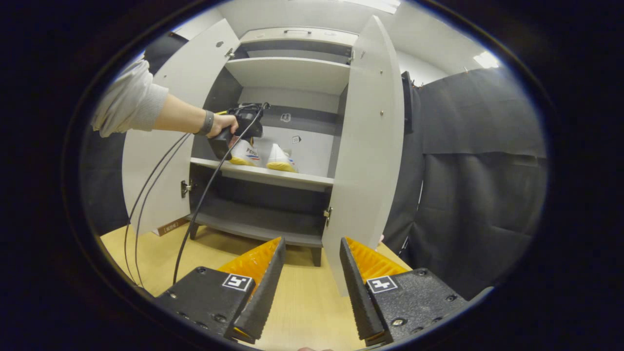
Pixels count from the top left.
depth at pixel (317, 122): 655 mm
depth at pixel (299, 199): 676 mm
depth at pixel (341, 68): 408 mm
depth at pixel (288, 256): 478 mm
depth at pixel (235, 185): 653 mm
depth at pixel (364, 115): 261 mm
